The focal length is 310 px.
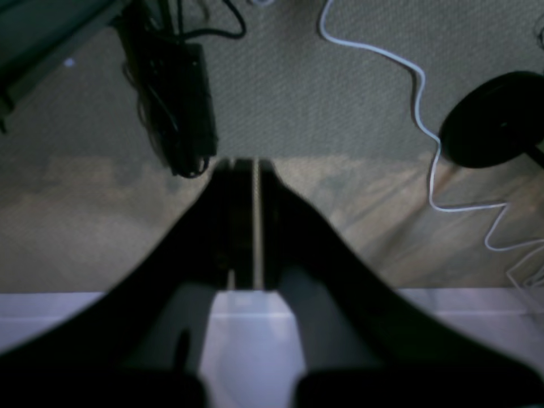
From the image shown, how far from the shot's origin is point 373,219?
0.450m

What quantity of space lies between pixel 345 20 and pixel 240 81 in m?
0.106

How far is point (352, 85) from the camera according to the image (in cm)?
31.3

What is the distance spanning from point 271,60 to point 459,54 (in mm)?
178

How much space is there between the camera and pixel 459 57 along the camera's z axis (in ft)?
0.992

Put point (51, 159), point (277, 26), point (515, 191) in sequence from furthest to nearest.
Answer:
point (515, 191) → point (51, 159) → point (277, 26)

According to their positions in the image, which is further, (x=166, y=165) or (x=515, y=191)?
(x=515, y=191)

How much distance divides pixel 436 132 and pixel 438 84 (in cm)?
5.9

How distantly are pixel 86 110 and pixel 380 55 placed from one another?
284 mm

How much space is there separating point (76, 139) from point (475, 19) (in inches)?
15.49

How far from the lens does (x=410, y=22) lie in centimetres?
27.9

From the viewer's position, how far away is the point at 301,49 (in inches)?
11.20

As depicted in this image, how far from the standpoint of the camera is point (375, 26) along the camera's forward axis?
0.278m

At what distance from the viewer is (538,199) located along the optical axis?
0.446 meters

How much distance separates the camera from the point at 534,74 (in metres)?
0.322

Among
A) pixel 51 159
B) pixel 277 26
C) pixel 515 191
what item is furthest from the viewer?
pixel 515 191

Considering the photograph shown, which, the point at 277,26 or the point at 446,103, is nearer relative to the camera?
the point at 277,26

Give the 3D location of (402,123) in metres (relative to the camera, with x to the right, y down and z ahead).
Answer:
(0.141, -0.088, 0.347)

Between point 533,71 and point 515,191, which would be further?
point 515,191

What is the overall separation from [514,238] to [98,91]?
0.604 meters

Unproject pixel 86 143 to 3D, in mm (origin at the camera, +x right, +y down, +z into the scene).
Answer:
(-195, -63, 314)

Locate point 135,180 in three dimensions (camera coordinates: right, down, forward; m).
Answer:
(-0.158, -0.027, 0.351)

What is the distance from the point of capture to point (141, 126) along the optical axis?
307 mm
